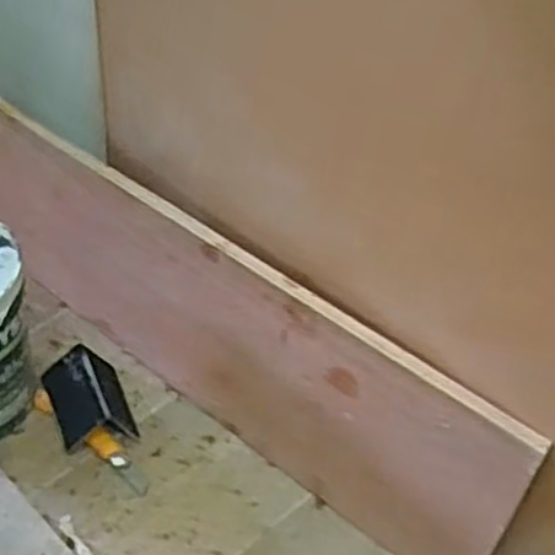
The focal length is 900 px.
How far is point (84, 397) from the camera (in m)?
1.008
